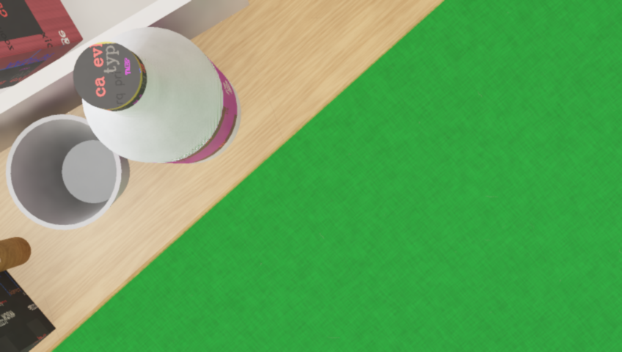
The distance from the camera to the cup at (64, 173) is 72.8 cm.
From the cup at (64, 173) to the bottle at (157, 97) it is 27.1 cm.
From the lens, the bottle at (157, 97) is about 48.3 cm away.
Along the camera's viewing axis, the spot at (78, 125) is 66.0 cm out.
